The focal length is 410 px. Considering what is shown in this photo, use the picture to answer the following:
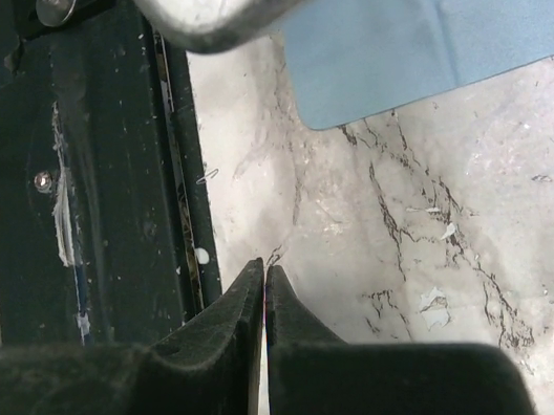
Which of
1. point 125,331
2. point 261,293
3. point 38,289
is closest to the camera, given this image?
point 261,293

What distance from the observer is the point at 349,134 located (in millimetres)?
170

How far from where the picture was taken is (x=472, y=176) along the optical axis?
151 millimetres

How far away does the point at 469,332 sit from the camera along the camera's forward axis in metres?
0.146

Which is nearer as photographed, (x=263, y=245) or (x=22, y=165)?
(x=263, y=245)

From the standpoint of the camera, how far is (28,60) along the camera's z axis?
9.60 inches

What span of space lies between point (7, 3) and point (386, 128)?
0.245 m

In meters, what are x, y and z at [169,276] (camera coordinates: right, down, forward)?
(-0.052, 0.033, 0.198)

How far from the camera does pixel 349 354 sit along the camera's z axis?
1.27 inches

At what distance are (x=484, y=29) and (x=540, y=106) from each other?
0.117 ft

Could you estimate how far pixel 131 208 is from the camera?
8.26 inches

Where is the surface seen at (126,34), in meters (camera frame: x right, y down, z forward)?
(-0.080, -0.092, 0.222)

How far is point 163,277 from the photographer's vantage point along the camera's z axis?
199 millimetres

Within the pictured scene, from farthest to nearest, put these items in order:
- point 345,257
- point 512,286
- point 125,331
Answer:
point 125,331 → point 345,257 → point 512,286

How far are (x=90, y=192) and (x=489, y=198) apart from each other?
0.190 meters

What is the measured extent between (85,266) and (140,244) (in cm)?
3.6

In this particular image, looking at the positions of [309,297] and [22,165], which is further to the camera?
[22,165]

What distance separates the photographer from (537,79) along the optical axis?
0.476ft

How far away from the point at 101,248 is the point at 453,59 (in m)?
0.186

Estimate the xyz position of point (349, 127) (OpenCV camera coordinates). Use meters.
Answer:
(0.030, -0.033, 0.170)

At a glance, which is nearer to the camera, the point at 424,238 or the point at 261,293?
the point at 261,293

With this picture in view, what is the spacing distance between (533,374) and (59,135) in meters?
0.249

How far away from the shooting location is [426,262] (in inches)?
6.06
